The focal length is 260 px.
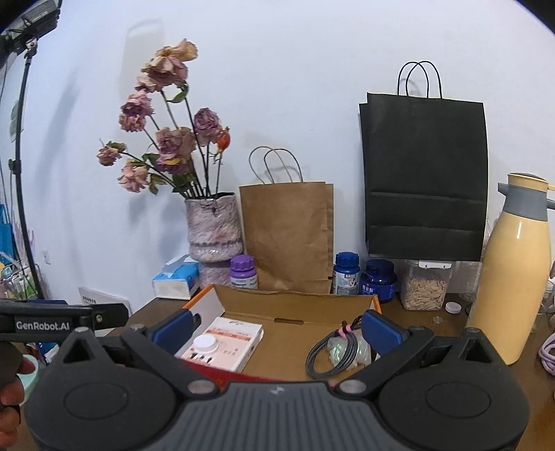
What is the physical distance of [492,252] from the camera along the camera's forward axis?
0.997 ft

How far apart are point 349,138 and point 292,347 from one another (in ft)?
1.490

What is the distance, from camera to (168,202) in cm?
70.7

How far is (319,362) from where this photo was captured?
377mm

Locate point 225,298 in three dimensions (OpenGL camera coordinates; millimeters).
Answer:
(-109, -98, -517)

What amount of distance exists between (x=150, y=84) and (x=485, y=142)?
0.666 m

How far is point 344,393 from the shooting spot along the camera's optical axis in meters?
0.054

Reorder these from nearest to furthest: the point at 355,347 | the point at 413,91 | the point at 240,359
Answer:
the point at 355,347 < the point at 240,359 < the point at 413,91

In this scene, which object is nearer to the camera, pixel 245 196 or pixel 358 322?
pixel 358 322

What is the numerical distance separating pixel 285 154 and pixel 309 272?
279mm

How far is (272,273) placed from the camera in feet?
1.956

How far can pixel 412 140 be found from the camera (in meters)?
0.405

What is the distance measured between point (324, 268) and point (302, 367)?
0.244 meters

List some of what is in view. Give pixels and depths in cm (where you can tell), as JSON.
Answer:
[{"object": "coiled black cable", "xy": [333, 354]}, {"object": "black paper bag", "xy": [425, 173], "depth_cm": 41.3}, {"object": "yellow thermos jug", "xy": [510, 278]}]

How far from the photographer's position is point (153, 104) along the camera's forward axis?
61.7 centimetres

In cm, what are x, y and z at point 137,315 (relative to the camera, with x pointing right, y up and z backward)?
(-32.6, -15.0, -51.9)

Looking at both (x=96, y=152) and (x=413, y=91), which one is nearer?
(x=413, y=91)

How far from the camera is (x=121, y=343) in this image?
74mm
